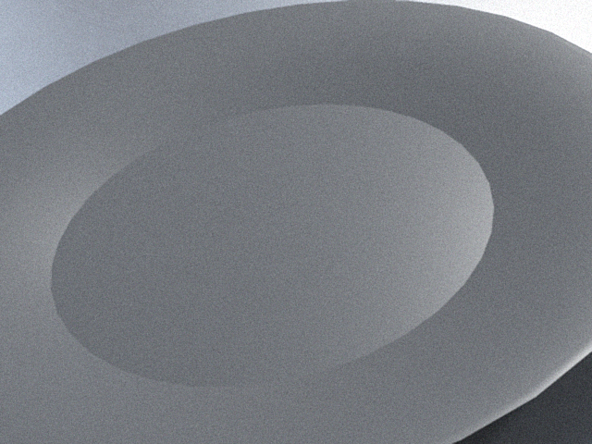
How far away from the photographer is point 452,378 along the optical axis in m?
0.31

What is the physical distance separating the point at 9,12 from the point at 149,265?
0.815ft

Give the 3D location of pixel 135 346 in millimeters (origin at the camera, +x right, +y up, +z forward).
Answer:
(-50, -38, 361)

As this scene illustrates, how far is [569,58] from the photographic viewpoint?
0.42 metres

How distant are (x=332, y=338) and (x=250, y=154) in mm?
110

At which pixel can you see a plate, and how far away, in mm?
(298, 230), 393 mm

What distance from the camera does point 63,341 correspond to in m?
0.37

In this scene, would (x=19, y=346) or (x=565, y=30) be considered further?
(x=565, y=30)

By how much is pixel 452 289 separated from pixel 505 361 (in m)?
0.05

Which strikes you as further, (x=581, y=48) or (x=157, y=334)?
(x=581, y=48)

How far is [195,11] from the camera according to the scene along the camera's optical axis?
0.55 m

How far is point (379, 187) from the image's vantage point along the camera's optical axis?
1.326ft

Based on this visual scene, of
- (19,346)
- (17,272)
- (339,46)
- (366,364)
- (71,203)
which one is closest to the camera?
(366,364)

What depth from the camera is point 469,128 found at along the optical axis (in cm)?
41.9

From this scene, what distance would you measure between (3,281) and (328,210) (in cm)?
11.2

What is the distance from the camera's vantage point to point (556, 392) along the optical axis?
32.0cm

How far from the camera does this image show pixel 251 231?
39.7cm

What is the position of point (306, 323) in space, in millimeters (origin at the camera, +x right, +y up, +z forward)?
(3, -31, 355)
